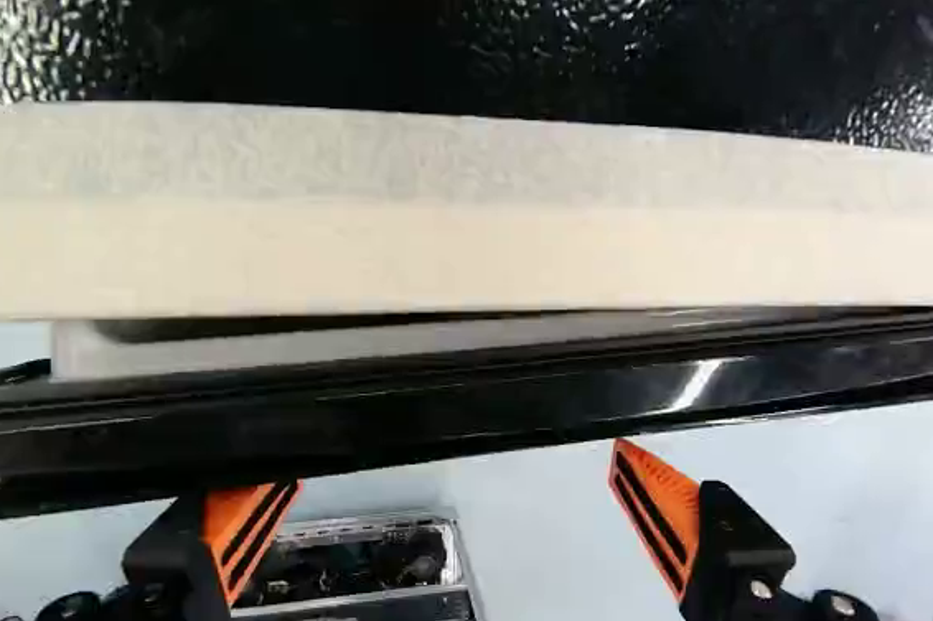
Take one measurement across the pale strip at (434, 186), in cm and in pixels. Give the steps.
True size ≈ 5.1 cm
Edge pixels: (434, 116), (435, 312)
Apparent size = √((435 − 434)² + (312 − 116)²) = 196 px
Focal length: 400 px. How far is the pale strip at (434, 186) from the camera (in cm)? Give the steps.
Distance from the camera = focal length × true size ÷ apparent size = 400 × 5.1 ÷ 196 = 10.4 cm
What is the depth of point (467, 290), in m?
0.11
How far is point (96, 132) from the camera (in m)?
0.09
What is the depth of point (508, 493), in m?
1.03
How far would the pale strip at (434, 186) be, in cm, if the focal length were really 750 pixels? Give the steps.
Distance from the camera = focal length × true size ÷ apparent size = 750 × 5.1 ÷ 196 = 19.5 cm
